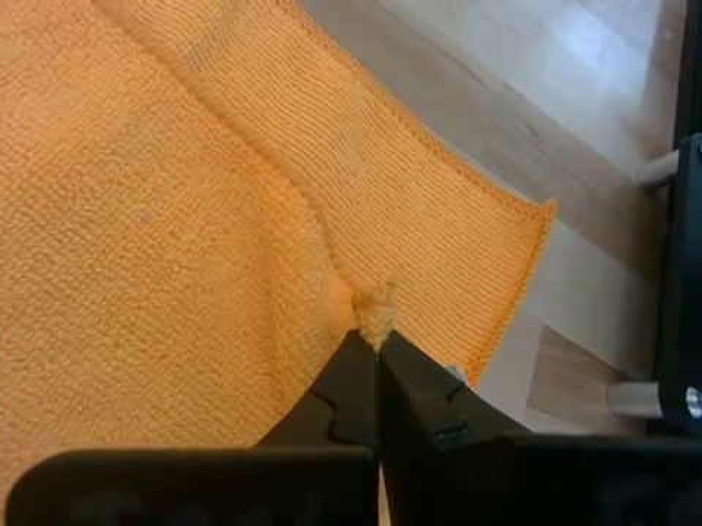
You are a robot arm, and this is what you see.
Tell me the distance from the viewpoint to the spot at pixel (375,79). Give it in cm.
Roughly 17cm.
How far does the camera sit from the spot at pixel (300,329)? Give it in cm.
Roughly 13cm.
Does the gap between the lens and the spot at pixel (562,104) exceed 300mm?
No.
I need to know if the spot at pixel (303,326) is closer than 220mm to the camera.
Yes.
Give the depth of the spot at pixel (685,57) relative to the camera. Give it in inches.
Roughly 11in.
